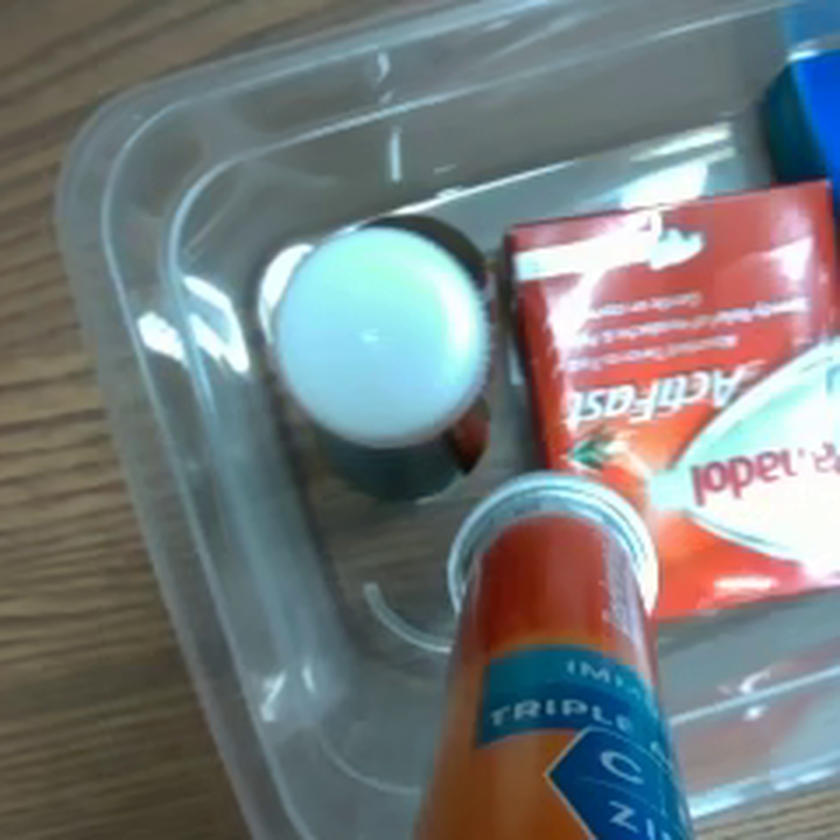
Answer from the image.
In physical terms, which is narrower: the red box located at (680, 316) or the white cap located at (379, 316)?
white cap
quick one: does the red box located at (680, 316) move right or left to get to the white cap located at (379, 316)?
left
